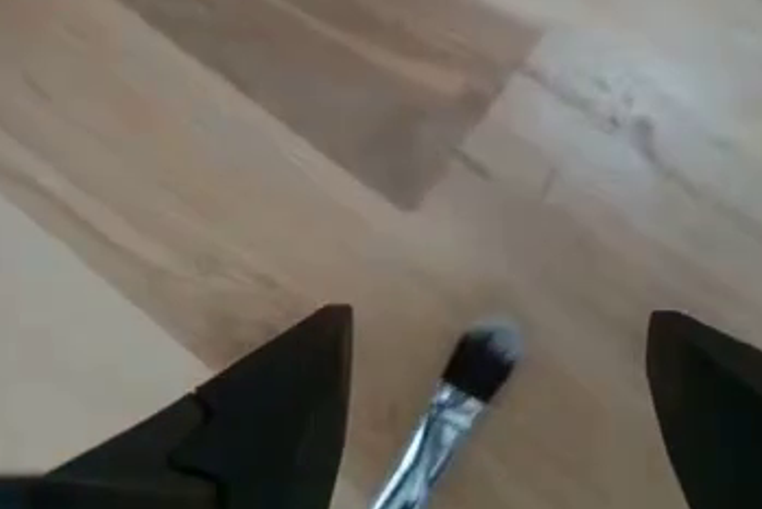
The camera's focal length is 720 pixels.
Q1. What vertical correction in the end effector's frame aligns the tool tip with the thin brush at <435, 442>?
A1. Down: 2.4 cm.

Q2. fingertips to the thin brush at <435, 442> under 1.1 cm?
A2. No.

